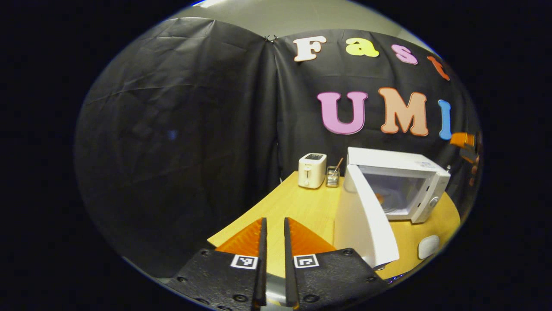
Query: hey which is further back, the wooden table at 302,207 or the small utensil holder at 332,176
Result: small utensil holder
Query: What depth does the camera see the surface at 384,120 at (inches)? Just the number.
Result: 23.0
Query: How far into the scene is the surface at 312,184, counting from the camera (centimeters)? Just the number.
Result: 67.0
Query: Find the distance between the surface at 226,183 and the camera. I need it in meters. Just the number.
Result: 0.649
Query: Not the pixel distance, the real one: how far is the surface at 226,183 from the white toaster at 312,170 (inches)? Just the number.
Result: 16.9
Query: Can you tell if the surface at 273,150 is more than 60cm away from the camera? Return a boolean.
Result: true
